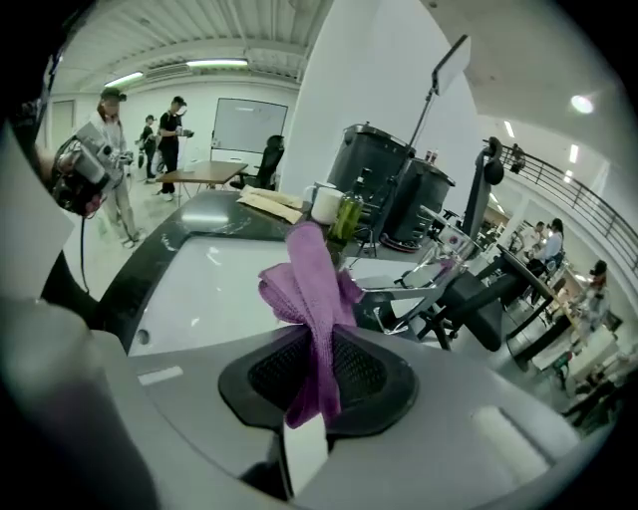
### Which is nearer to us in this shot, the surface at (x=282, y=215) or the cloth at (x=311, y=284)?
cloth at (x=311, y=284)

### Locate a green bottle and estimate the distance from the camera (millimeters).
(x=346, y=220), 350 mm

